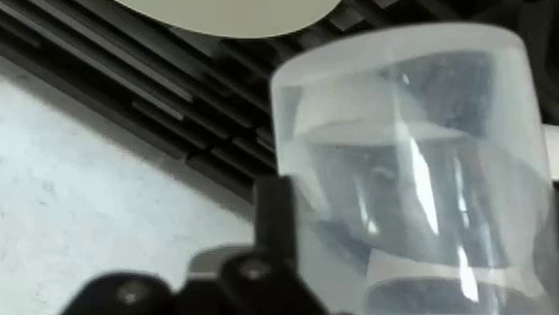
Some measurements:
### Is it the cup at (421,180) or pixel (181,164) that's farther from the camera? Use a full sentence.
For the cup at (421,180) versus pixel (181,164), the deeper object is pixel (181,164).

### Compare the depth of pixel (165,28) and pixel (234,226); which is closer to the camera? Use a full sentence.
The nearer to the camera, of pixel (165,28) and pixel (234,226), is pixel (165,28).

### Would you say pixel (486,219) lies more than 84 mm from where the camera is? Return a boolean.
True

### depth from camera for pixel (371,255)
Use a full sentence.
From the look of it, pixel (371,255) is 146 mm from the camera.

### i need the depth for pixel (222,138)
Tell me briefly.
Measured from the camera, pixel (222,138) is 598 mm away.

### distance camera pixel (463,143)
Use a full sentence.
The distance from the camera to pixel (463,143) comes out to 148 mm.

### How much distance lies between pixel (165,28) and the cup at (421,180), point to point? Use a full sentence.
The direct distance between pixel (165,28) and the cup at (421,180) works out to 383 mm.

